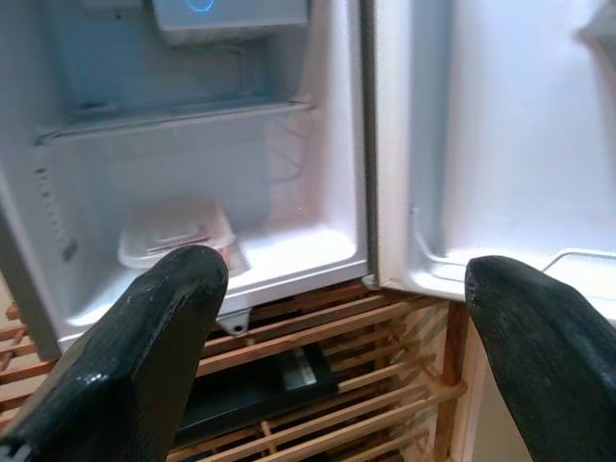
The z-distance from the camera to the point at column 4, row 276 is 38.4 centimetres.
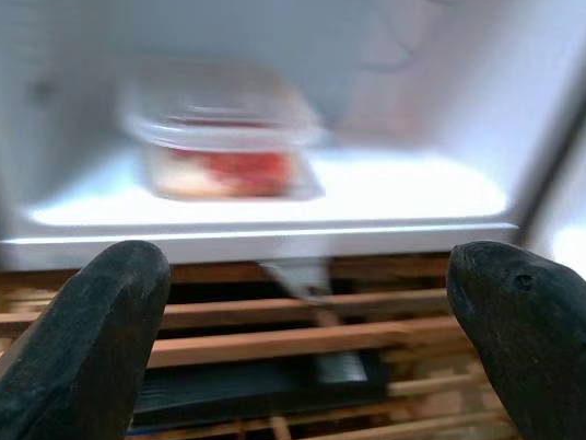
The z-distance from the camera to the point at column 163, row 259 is 9.6 centimetres.
